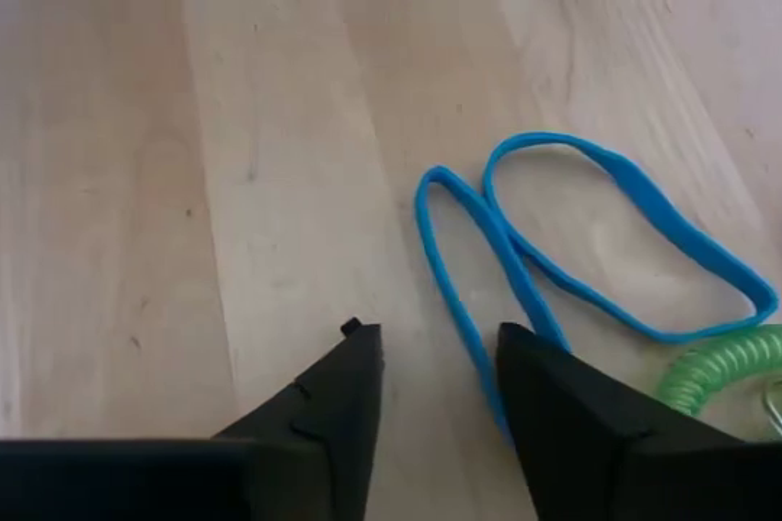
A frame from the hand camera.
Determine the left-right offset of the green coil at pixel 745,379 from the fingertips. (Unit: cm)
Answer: right by 6.5 cm
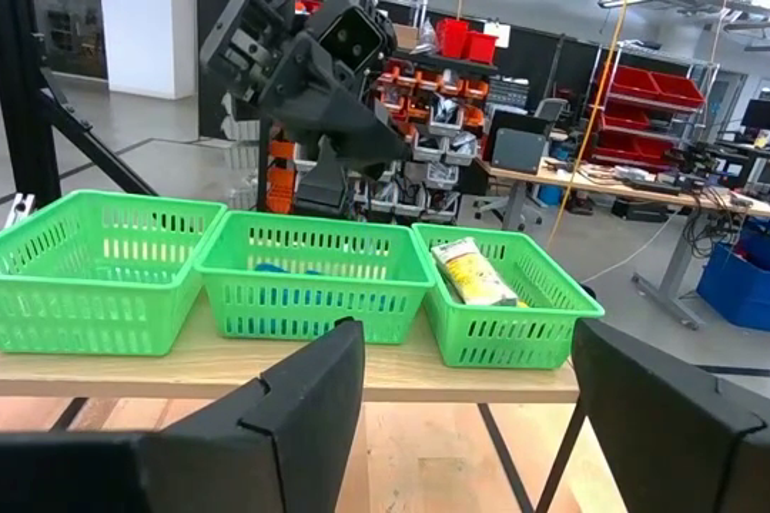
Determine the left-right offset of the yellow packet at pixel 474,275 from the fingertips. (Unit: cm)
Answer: right by 2.7 cm
